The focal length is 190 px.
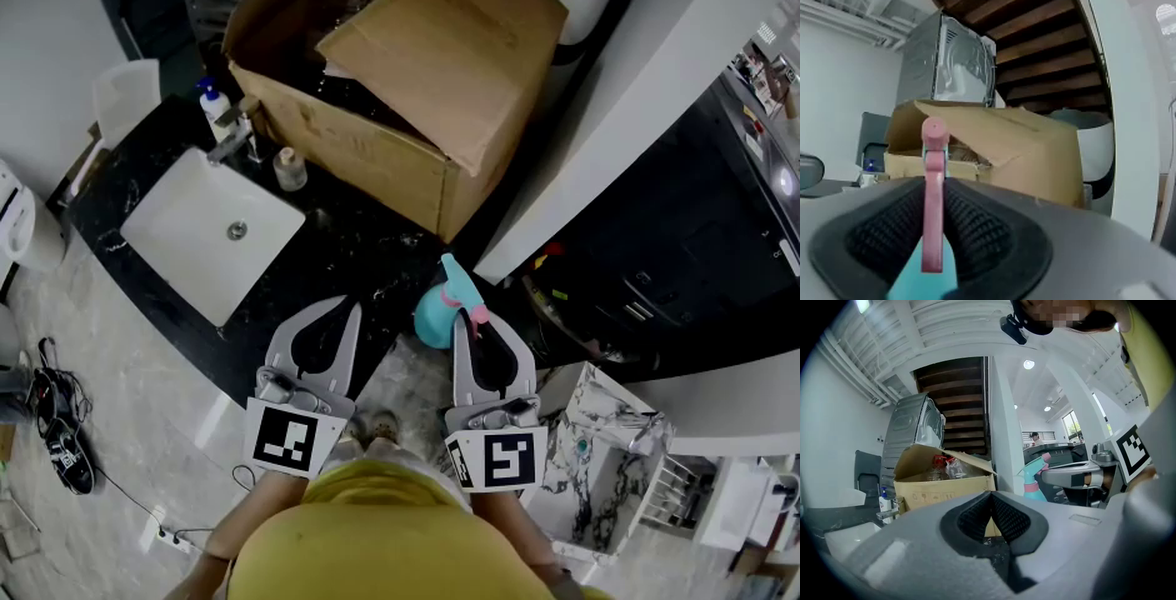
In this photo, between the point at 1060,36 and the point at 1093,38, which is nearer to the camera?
the point at 1093,38

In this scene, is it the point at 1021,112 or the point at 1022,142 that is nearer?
the point at 1022,142

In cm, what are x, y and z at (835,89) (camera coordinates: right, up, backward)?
(-199.1, 69.2, -182.2)

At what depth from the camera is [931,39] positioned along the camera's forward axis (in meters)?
0.961

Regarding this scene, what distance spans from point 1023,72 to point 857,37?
240.8cm

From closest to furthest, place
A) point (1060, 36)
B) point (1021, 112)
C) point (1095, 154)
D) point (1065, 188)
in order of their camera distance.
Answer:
point (1065, 188), point (1021, 112), point (1095, 154), point (1060, 36)

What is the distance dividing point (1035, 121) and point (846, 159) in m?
2.476

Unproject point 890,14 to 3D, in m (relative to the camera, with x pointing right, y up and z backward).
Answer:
(-1.240, 1.771, -1.777)

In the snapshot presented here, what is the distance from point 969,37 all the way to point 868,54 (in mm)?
2002

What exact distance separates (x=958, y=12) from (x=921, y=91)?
1.250 meters

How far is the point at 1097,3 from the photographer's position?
38.6cm

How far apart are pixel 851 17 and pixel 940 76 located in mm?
1855

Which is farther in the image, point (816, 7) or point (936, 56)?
point (816, 7)

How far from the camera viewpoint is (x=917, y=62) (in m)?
1.049

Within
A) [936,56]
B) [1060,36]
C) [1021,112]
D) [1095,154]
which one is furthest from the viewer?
[1060,36]

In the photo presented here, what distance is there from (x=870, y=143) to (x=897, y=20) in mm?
1673

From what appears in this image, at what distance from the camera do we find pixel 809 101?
1.592 meters

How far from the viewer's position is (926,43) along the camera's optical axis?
0.991 m

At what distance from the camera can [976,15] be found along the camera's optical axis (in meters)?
1.543

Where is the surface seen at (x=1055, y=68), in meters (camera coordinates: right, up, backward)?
(0.711, 0.767, -1.763)

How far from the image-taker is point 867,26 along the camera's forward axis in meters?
1.649

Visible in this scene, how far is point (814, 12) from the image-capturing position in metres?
1.158

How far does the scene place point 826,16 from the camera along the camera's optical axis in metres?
1.281
